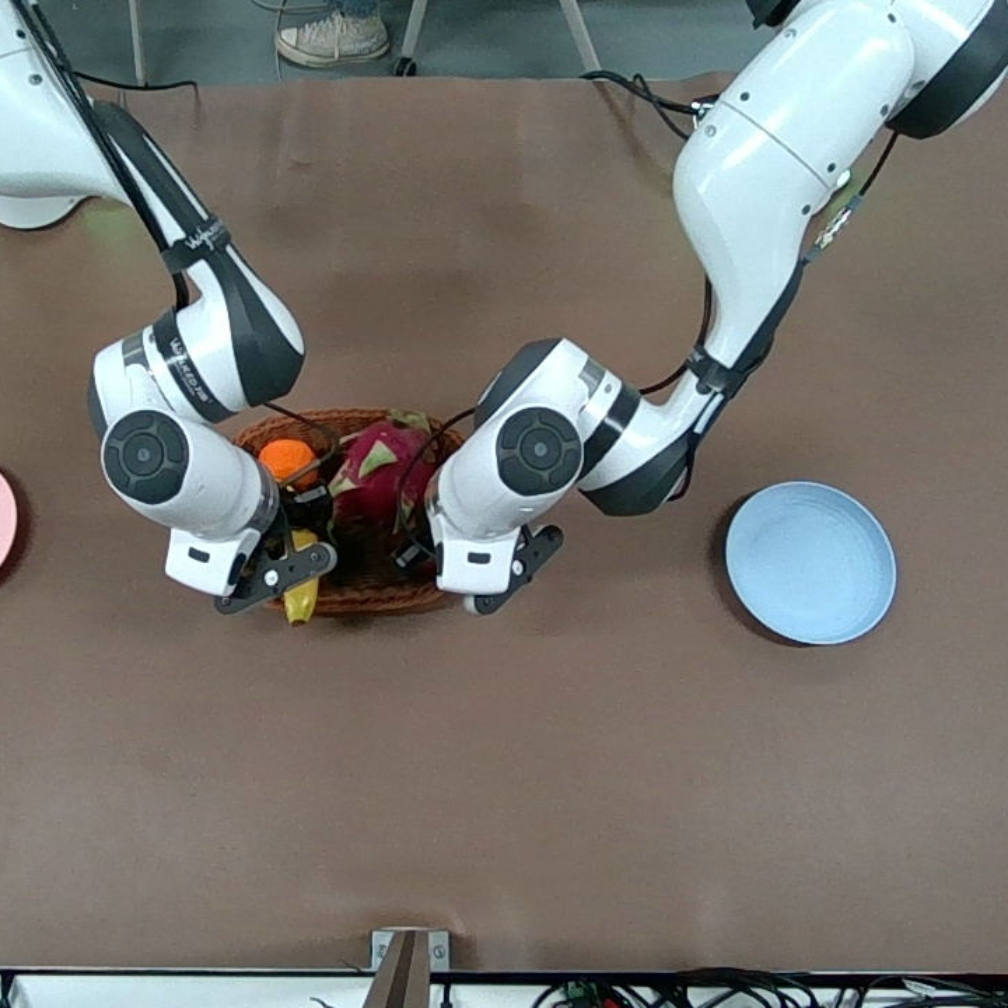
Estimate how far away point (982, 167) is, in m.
1.306
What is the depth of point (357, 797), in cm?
101.8
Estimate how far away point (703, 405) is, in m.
0.757
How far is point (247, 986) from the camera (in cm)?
96.2
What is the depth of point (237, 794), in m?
1.022
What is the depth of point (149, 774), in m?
1.030
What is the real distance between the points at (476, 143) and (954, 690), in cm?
93.6
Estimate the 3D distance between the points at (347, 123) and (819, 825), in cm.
109.5
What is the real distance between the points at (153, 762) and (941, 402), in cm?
106.3
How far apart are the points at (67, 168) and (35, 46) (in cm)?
8.5
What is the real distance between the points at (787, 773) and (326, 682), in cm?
52.2
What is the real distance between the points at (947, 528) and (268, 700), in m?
0.840
